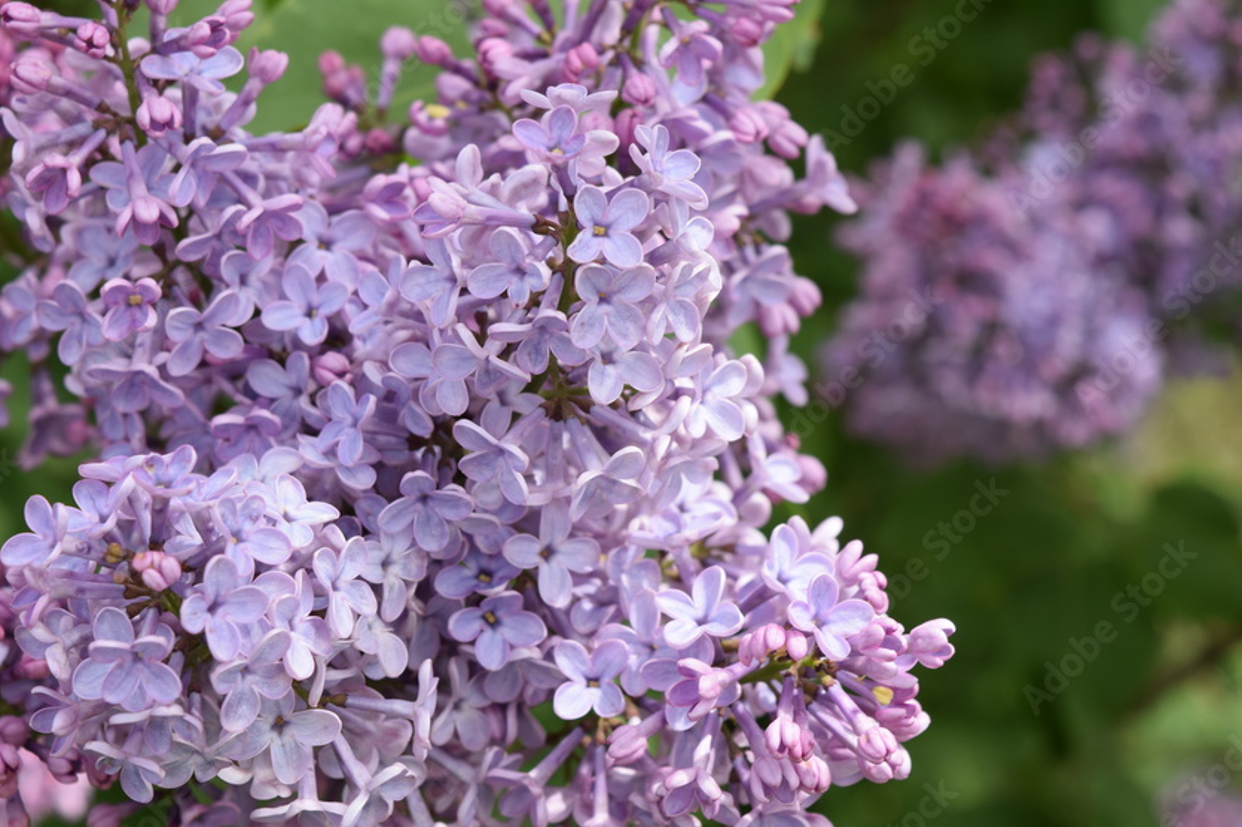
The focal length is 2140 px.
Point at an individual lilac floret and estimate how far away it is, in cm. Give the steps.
Pixel: (128, 664)
Endpoints: (95, 615), (159, 705)
Size in the image = √((159 − 95)² + (705 − 615)²) = 110 px
Real size ≈ 1.6 cm
Depth = focal length × real size ÷ size in the image = 2140 × 1.6 ÷ 110 = 31.1 cm
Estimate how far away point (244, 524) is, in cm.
31.8
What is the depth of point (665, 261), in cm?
32.9
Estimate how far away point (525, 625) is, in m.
0.33
